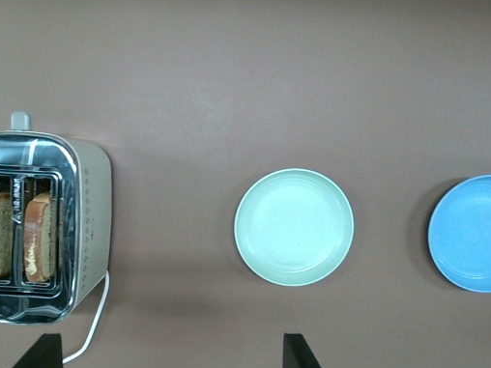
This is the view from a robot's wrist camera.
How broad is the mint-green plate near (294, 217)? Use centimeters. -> 20.0
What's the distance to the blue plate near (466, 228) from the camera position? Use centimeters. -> 63.6
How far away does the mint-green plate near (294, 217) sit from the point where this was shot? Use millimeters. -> 639
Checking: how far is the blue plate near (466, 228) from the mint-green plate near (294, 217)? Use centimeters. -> 29.6
